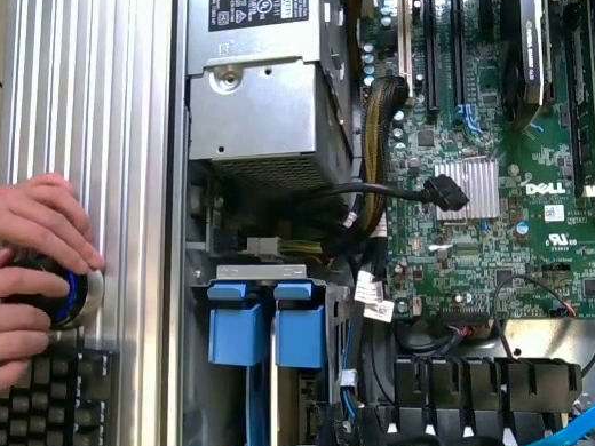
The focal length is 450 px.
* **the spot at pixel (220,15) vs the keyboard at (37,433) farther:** The keyboard at (37,433).
